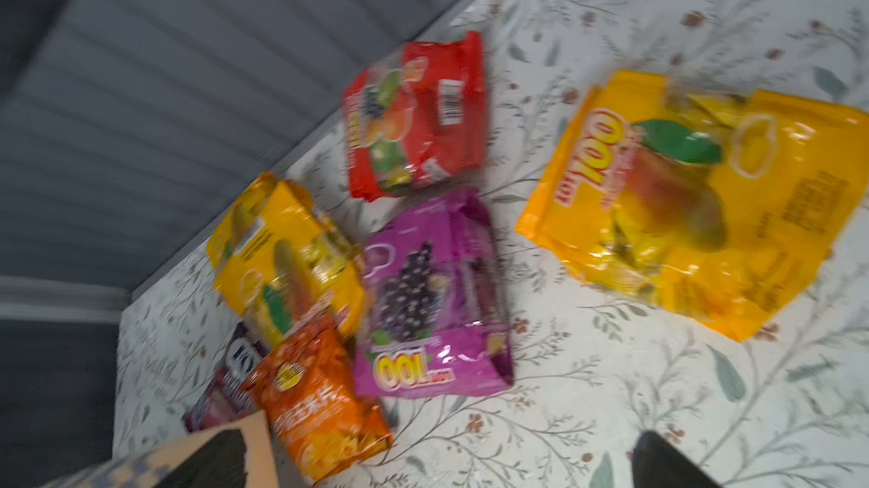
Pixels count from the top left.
**Question:** Of the purple packet at (x=433, y=340) or the yellow snack packet at (x=693, y=200), which one would someone be wrong to call the one on the right in this photo?
**Answer:** The purple packet

**Question:** Moving rightward in the image from the purple packet at (x=433, y=340), is the gripper heading toward or away from the yellow snack packet at (x=693, y=200)?
**Answer:** Toward

**Question:** Does the yellow snack packet at (x=693, y=200) miss out on being the less distant of it and the red snack packet at (x=414, y=105) from the lens?
**Answer:** No

